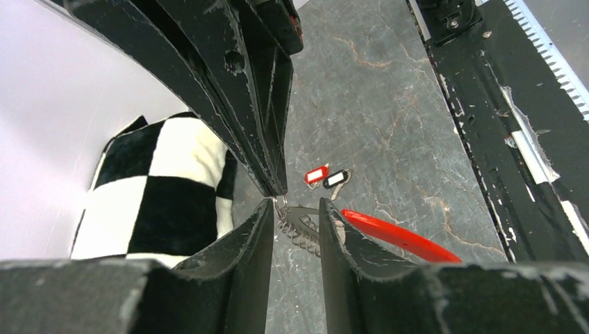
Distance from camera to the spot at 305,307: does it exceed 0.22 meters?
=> Yep.
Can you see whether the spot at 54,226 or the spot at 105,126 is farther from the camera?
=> spot at 105,126
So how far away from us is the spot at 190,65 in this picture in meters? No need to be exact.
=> 0.12
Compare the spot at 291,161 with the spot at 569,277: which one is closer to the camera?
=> spot at 569,277
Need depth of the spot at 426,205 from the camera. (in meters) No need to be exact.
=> 0.39
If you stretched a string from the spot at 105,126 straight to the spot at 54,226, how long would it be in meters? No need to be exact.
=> 0.28
